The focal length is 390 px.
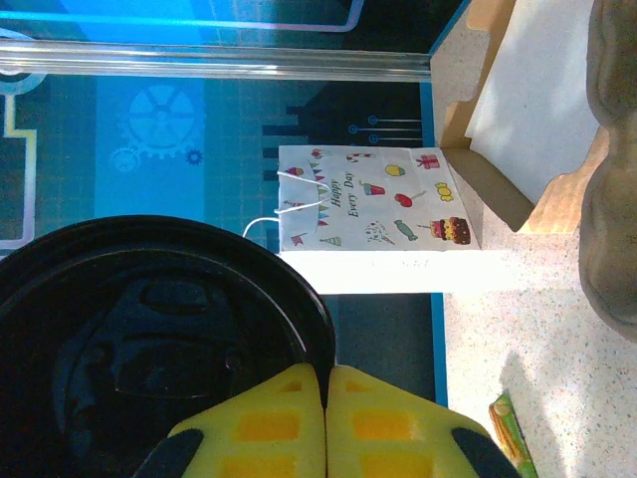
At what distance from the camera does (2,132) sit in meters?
0.674

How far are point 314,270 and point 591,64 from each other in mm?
369

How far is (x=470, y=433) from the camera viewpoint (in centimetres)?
6.1

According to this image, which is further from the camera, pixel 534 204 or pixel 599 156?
pixel 534 204

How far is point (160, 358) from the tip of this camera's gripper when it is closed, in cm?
4.1

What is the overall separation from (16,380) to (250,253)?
0.194 feet

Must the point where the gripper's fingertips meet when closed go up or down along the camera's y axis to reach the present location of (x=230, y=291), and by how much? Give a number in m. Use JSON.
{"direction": "up", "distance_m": 0.023}

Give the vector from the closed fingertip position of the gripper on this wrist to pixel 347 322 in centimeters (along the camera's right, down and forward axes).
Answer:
(4.9, 10.9, 61.8)

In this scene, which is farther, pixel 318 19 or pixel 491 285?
pixel 318 19

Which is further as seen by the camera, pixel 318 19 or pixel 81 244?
pixel 318 19

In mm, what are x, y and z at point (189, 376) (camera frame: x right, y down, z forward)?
(-32, 33, 95)

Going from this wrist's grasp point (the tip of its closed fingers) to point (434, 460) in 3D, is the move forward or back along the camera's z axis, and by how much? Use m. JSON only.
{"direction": "back", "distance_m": 0.036}

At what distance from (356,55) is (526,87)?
397mm

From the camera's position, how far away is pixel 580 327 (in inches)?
13.81

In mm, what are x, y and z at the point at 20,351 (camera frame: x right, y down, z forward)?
(-66, 24, 85)

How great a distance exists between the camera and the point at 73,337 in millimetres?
93

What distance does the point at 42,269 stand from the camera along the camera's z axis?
0.273 ft

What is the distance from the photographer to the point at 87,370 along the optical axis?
0.094 m

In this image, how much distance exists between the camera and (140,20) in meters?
0.625

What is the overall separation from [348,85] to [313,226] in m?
0.375

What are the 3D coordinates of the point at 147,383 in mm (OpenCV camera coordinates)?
(-42, 34, 95)

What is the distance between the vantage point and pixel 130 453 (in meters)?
0.094

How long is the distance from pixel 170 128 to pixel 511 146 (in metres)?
0.570

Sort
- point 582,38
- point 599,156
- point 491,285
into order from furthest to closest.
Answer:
1. point 491,285
2. point 582,38
3. point 599,156

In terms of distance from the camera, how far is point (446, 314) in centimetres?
63.9

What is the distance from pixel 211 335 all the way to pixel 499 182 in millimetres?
420

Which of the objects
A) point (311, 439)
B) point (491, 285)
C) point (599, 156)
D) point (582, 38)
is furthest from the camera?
point (491, 285)
